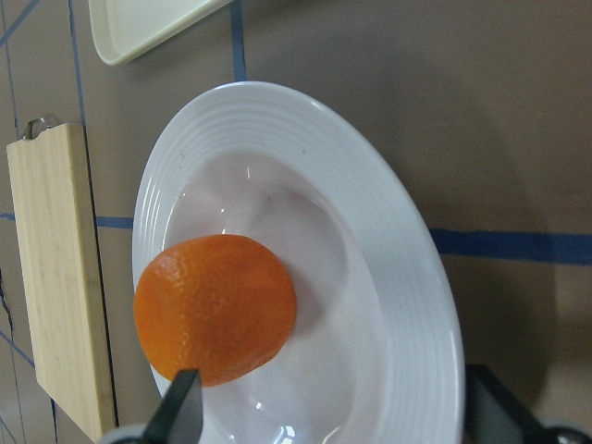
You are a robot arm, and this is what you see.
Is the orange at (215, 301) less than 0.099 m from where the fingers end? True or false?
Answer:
True.
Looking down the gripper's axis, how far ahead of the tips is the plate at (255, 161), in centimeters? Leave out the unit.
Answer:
5.2
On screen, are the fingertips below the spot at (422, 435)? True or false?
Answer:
False.
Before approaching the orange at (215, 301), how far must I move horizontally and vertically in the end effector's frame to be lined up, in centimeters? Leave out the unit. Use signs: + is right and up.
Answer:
-4.7, 2.3
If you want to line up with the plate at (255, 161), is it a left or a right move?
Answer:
left
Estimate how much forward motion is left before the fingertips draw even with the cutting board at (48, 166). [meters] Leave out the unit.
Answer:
0.302
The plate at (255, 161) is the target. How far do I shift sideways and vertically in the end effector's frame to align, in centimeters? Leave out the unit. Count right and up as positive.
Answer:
-3.2, 8.3
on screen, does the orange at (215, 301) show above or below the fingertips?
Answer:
Above.
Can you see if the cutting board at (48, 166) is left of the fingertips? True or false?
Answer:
True.
